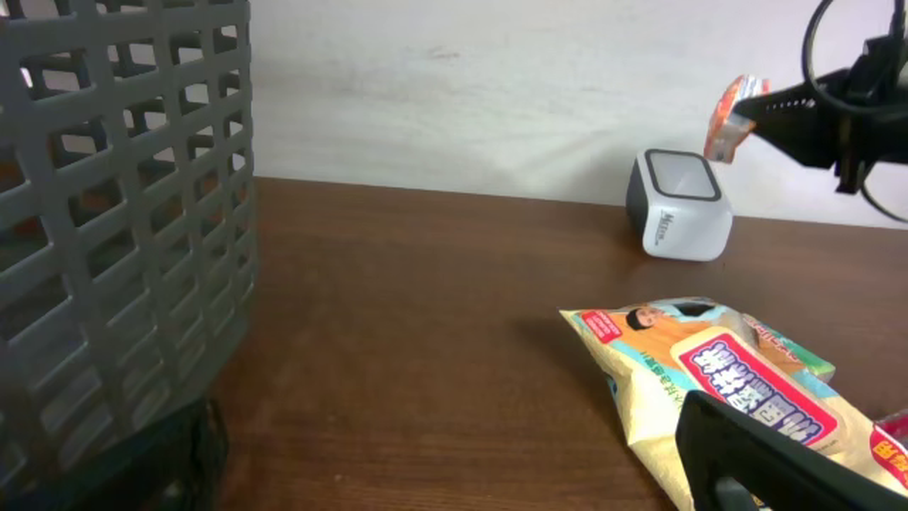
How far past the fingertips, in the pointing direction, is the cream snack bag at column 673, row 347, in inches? 7.1 inches
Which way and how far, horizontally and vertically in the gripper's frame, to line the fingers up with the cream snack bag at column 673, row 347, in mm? Right by 147 millimeters; down by 119 millimeters
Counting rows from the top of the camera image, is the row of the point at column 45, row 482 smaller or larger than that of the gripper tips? Larger
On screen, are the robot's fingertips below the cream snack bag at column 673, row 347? Yes
